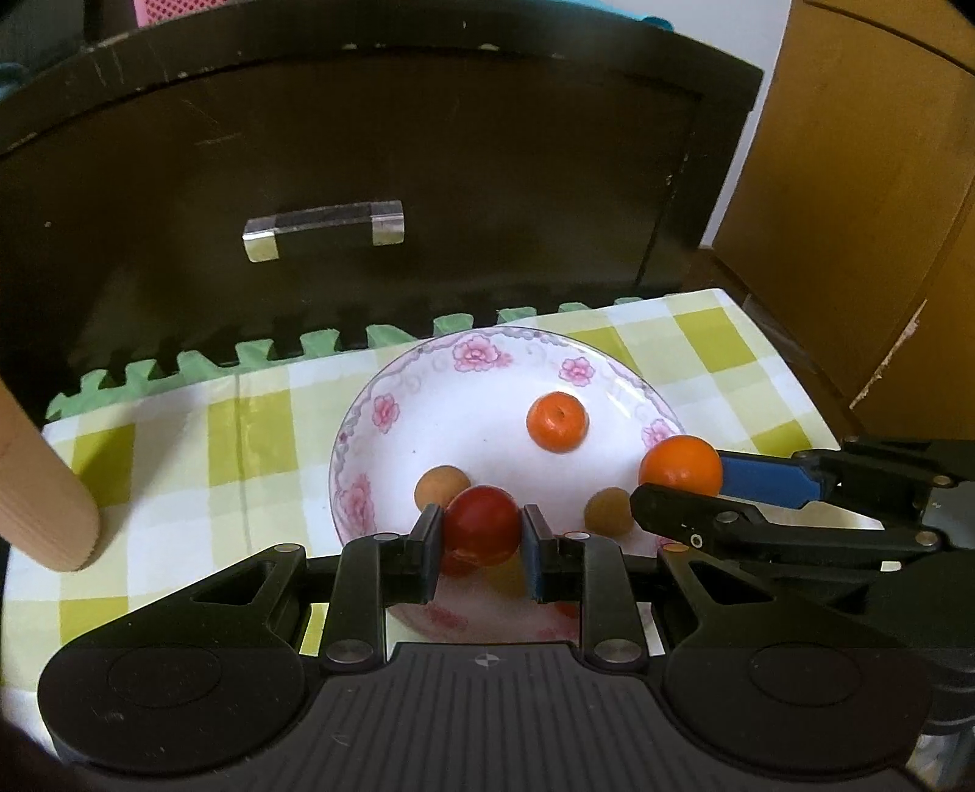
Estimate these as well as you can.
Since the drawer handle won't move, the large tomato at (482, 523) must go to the left in the image to meet it.
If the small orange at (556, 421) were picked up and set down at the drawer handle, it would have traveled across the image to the left.
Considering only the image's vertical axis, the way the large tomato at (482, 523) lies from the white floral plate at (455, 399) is down.
